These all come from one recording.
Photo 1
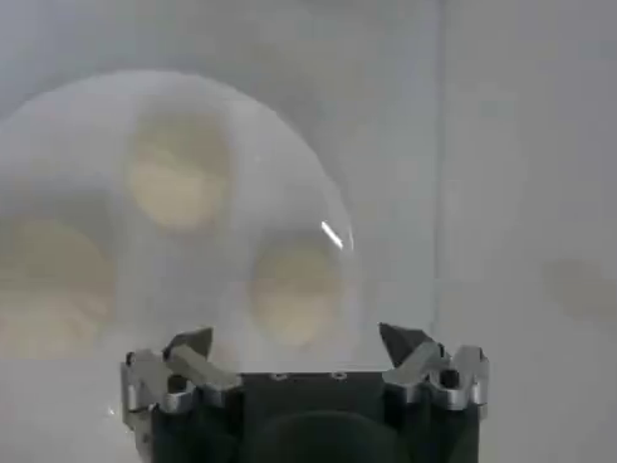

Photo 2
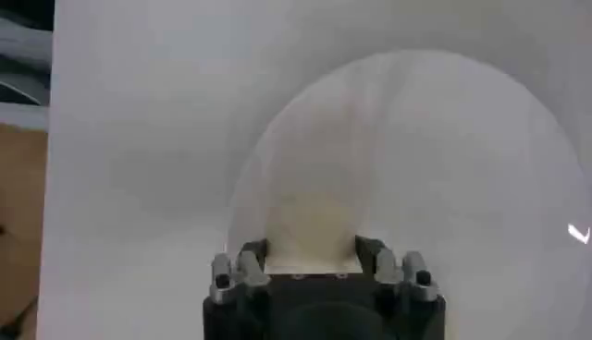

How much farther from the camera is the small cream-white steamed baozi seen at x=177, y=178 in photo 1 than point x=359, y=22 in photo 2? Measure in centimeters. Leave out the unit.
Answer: 5.3
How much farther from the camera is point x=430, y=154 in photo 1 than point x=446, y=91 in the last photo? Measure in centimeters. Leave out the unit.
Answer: 23.6
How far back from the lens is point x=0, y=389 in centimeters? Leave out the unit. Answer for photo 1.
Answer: 22.8
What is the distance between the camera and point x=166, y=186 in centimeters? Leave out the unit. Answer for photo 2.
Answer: 23.5
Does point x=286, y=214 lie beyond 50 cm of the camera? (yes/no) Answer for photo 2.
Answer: no
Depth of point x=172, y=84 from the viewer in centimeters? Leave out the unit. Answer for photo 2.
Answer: 23.4
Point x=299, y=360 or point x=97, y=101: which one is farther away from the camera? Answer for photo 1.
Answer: point x=299, y=360
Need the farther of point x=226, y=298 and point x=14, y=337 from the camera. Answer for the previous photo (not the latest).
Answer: point x=226, y=298
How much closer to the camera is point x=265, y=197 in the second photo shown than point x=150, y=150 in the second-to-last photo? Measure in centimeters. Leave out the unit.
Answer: 5.5
